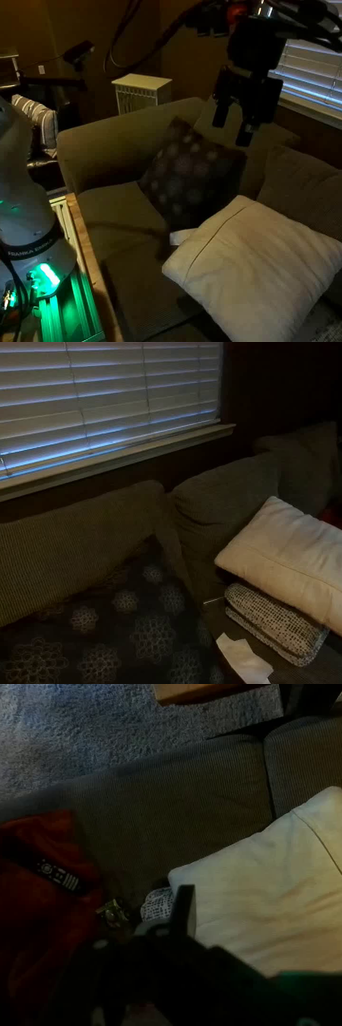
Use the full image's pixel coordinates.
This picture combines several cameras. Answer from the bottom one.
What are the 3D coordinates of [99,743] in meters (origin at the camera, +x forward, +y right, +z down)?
(1.389, -0.267, -0.424)

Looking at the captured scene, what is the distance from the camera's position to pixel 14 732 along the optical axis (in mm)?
1473

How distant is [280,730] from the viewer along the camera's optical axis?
2.673 feet

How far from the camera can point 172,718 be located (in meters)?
1.31

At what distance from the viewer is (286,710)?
90.8 cm

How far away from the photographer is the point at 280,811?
82.2 cm

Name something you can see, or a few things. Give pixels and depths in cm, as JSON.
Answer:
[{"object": "remote", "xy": [59, 874], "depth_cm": 93.0}, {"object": "red blanket", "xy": [27, 912], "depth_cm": 91.2}]

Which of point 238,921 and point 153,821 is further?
point 153,821

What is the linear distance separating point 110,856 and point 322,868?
21.26 inches

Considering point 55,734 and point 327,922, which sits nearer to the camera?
point 327,922

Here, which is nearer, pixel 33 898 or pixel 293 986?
pixel 293 986

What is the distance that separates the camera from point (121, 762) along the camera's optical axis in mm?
1372

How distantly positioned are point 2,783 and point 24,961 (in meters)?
0.86

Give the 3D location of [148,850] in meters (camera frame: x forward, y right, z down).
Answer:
(0.917, -0.056, -0.013)

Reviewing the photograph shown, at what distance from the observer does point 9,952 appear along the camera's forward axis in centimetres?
94.0

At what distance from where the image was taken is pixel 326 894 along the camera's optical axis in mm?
644

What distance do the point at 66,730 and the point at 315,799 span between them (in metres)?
1.08

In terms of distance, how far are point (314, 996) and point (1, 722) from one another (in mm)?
1652
